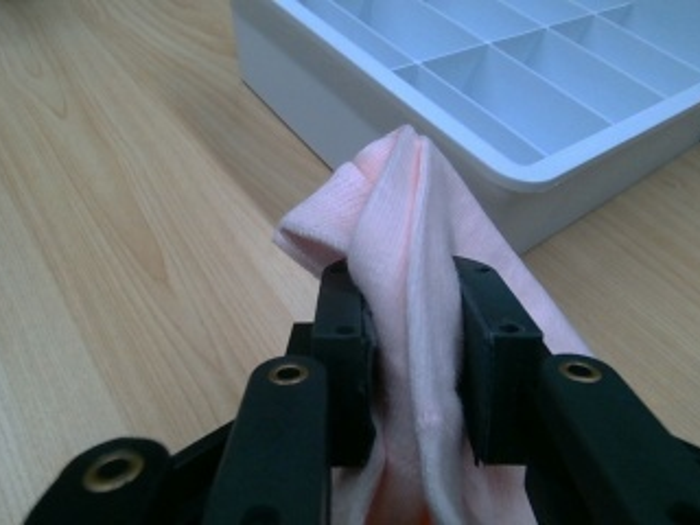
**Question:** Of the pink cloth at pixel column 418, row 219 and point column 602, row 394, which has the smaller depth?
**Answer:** point column 602, row 394

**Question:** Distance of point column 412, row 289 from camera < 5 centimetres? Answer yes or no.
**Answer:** no

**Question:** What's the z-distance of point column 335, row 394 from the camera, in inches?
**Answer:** 2.9 inches

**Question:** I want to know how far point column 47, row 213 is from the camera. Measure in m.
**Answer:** 0.236 metres

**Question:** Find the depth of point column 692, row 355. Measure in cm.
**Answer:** 22.0 centimetres

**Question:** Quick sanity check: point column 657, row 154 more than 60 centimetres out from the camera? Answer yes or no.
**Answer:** no

